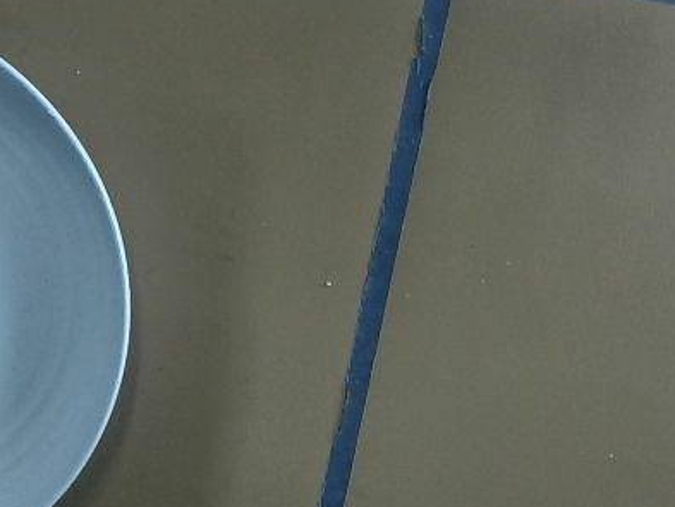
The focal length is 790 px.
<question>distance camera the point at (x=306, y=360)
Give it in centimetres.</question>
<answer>33.0</answer>
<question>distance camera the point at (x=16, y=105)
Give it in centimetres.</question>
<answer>30.0</answer>
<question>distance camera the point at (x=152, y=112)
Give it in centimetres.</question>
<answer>31.3</answer>
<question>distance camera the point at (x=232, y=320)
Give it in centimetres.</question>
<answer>32.7</answer>
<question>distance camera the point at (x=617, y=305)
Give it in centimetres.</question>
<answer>32.5</answer>
